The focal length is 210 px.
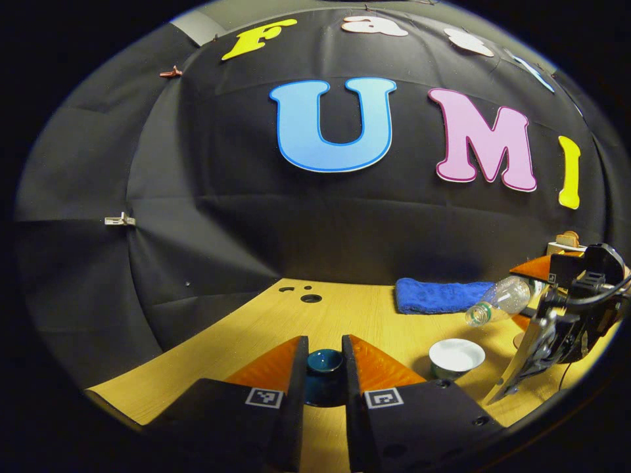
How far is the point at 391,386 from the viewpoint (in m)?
0.069

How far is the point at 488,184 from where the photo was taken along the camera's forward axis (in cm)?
36.7

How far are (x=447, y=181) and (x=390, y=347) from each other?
420mm

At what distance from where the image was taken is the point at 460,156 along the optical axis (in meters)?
0.371

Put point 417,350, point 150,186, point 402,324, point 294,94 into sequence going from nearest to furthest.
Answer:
point 417,350 → point 402,324 → point 294,94 → point 150,186

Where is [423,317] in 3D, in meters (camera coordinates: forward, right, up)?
(0.365, 0.227, -0.194)

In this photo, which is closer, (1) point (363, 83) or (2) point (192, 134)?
(1) point (363, 83)

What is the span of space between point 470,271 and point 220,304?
77.8 centimetres

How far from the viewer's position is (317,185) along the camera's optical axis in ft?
1.608

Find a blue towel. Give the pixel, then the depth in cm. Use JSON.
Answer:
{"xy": [442, 295], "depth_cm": 42.6}

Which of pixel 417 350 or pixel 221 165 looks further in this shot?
pixel 221 165

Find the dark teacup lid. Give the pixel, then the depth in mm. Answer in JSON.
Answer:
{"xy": [323, 369], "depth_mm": 102}

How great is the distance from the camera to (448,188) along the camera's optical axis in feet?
1.340

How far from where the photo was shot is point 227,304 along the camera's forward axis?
618 mm

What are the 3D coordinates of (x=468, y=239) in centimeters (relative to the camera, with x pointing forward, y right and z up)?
(43.1, 39.4, -0.7)

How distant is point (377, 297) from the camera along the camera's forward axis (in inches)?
19.59

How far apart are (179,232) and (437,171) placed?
743 millimetres

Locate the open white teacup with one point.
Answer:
(457, 355)

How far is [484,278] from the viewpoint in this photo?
446mm

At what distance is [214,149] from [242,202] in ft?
0.676
